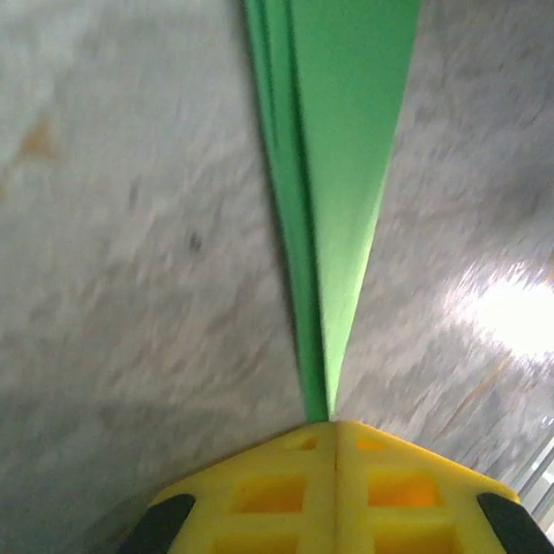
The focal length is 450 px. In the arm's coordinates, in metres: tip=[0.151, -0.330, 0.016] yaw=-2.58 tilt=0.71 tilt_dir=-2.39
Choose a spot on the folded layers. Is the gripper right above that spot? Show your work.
Folded layers: pixel (332, 173)
Going straight down, the gripper lands at: (318, 436)
Offset right in the image ≈ 0.000 m
Offset up in the image ≈ 0.055 m
Image right, in the arm's axes = (cos(yaw), sin(yaw)) = (cos(-2.58), sin(-2.58)) = (-0.846, -0.533)
Image up, in the arm's axes = (-sin(yaw), cos(yaw)) = (0.533, -0.846)
Move = offset right × image right + offset up × image up = 0.000 × (-0.846, -0.533) + 0.055 × (0.533, -0.846) = (0.029, -0.047) m
New position = tip + move = (0.151, -0.330) + (0.029, -0.047) = (0.180, -0.377) m
Distance to move = √(0.029² + (-0.047)²) = 0.055 m
Lined up (within 0.02 m)? 0.055 ≥ 0.02, so no
